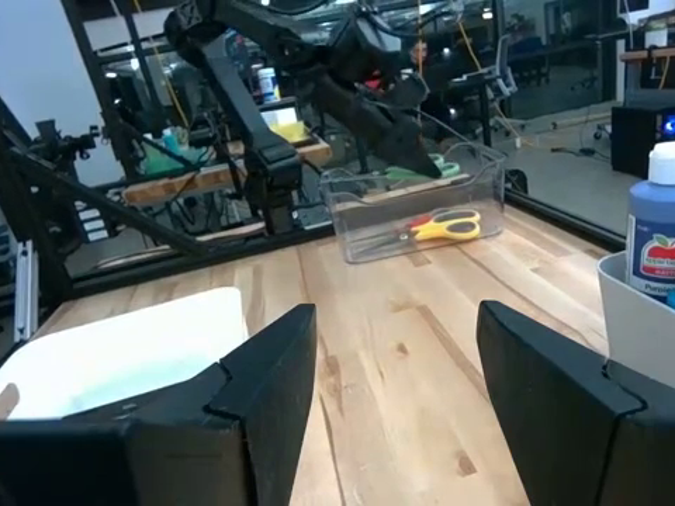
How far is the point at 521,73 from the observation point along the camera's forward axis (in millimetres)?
4361

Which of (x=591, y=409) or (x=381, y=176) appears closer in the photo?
(x=591, y=409)

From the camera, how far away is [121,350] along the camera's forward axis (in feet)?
1.549

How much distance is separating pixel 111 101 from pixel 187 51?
163.6cm

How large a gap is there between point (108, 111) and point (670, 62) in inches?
147.20

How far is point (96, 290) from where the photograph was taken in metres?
0.764

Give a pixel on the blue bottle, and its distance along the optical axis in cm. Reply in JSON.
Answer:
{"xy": [660, 211], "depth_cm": 28.2}

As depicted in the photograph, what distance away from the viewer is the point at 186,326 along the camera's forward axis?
45.5 centimetres

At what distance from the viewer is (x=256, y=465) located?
0.216 feet

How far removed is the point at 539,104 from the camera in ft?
14.640

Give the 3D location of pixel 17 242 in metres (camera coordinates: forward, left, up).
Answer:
(0.720, 0.486, 0.016)

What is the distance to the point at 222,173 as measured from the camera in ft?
5.944

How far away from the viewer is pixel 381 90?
1.899 ft

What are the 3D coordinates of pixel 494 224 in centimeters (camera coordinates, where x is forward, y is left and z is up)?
(63.3, -22.2, 4.1)

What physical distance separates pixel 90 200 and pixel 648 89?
12.857 ft

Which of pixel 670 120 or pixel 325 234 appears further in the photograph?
pixel 670 120

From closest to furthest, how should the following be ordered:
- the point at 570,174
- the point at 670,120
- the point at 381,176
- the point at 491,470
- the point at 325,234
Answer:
the point at 491,470
the point at 381,176
the point at 325,234
the point at 670,120
the point at 570,174

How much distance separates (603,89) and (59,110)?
189.99 inches
